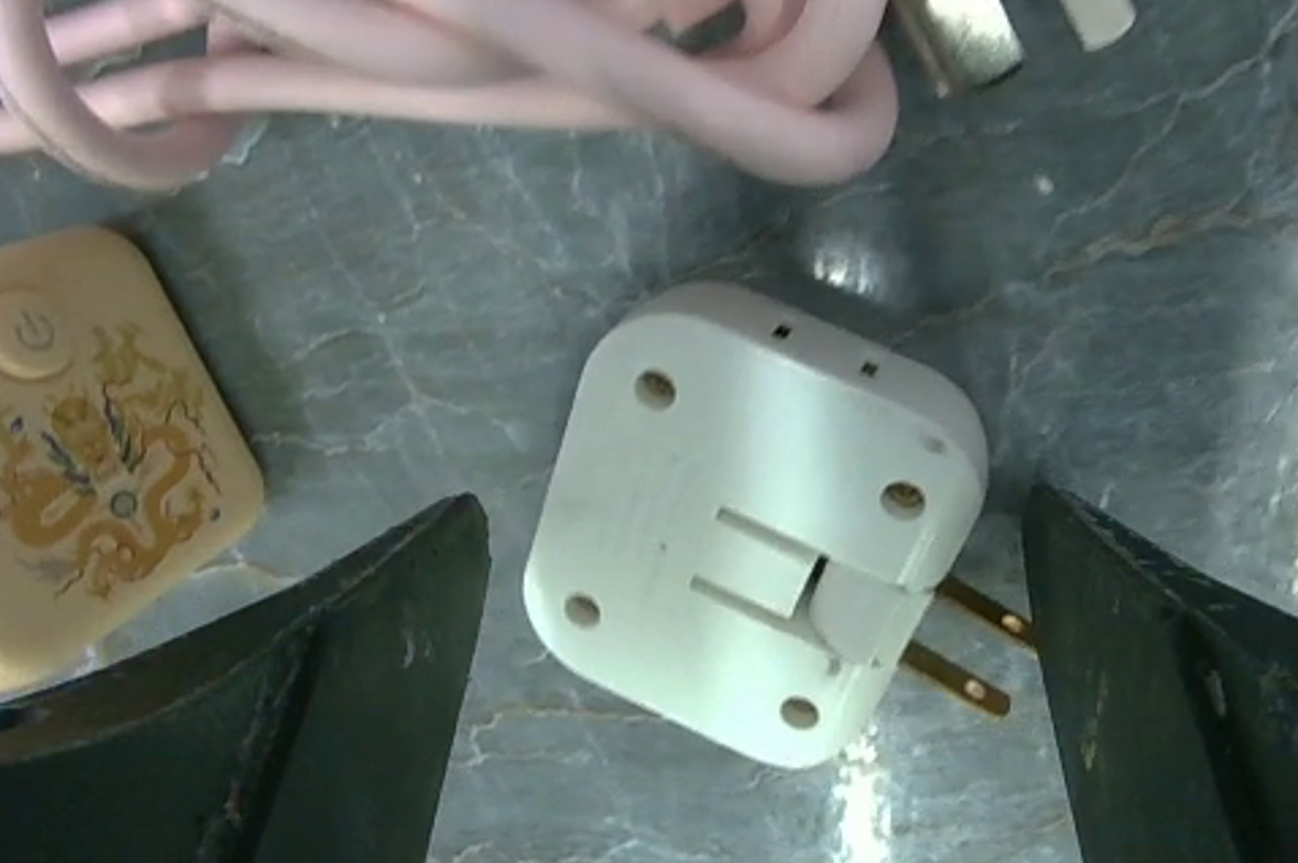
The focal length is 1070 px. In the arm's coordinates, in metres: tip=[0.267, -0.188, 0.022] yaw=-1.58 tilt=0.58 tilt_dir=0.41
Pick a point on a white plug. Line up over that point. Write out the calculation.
White plug: at (756, 525)
Going straight down, the gripper lands at: (752, 524)
Error right in the picture ~ 0.001 m
Error up in the picture ~ 0.002 m
Picture right, in the arm's axes = (cos(yaw), sin(yaw)) = (cos(-1.58), sin(-1.58)) = (-0.009, -1.000)
Picture up, in the arm's axes = (-sin(yaw), cos(yaw)) = (1.000, -0.009)
Move = error right * picture right + error up * picture up = 0.001 * (-0.009, -1.000) + 0.002 * (1.000, -0.009) = (0.002, -0.001) m
New position = tip + move = (0.267, -0.188) + (0.002, -0.001) = (0.269, -0.189) m
Length of the move = sqrt(0.002**2 + (-0.001)**2) = 0.002 m
Lined up already (within 0.02 m)? 0.002 < 0.02, so yes
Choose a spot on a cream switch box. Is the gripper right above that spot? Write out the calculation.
Cream switch box: at (58, 454)
Going straight down, the gripper lands at: (752, 524)
Error right in the picture ~ -0.098 m
Error up in the picture ~ 0.009 m
Picture right, in the arm's axes = (cos(yaw), sin(yaw)) = (cos(-1.58), sin(-1.58)) = (-0.009, -1.000)
Picture up, in the arm's axes = (-sin(yaw), cos(yaw)) = (1.000, -0.009)
Move = error right * picture right + error up * picture up = -0.098 * (-0.009, -1.000) + 0.009 * (1.000, -0.009) = (0.010, 0.098) m
New position = tip + move = (0.267, -0.188) + (0.010, 0.098) = (0.277, -0.090) m
Length of the move = sqrt(0.010**2 + 0.098**2) = 0.099 m
Lined up (within 0.02 m)? 0.099 >= 0.02, so no
